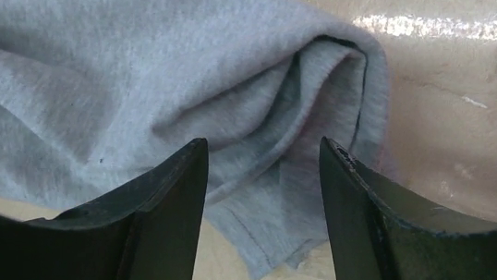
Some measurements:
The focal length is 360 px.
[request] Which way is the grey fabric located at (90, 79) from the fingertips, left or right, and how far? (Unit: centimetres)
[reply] 9.0 left
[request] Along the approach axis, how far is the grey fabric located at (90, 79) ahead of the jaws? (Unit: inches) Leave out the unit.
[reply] 1.9
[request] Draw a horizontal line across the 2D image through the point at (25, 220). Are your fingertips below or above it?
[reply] above
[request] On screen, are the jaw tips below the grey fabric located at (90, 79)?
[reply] yes
